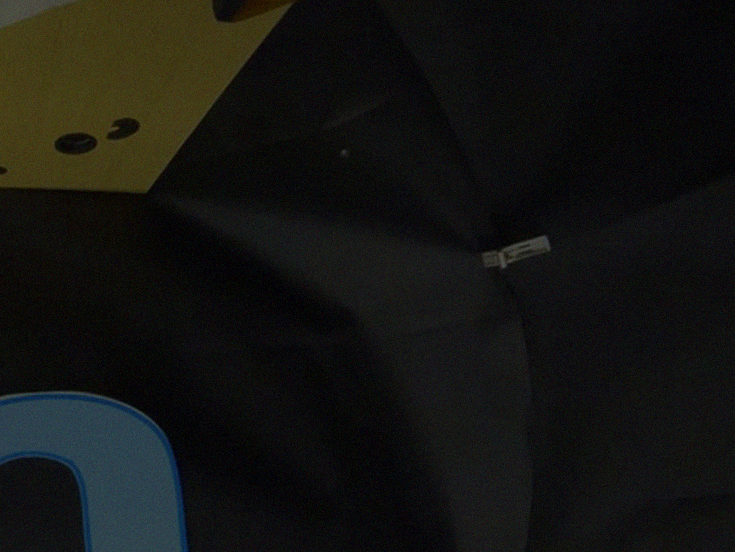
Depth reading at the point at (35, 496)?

41.0 centimeters

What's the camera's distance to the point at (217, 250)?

67.7 centimeters

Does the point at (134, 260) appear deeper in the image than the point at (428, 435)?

No

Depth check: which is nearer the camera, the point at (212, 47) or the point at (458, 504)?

The point at (212, 47)

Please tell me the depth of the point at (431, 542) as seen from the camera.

69.0 centimeters

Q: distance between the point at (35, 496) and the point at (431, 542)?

54.7 centimeters

